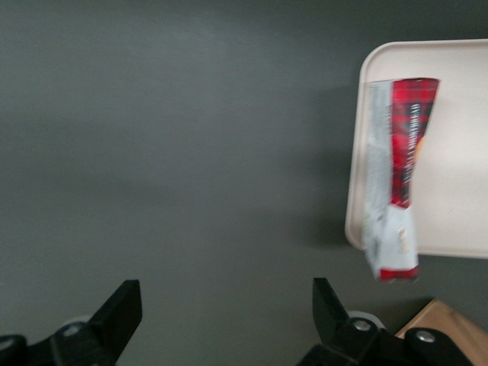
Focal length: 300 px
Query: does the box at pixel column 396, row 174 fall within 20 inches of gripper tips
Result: Yes
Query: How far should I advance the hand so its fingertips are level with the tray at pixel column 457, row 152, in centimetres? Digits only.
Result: 21.2
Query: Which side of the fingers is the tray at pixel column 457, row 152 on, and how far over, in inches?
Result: right: 10.9
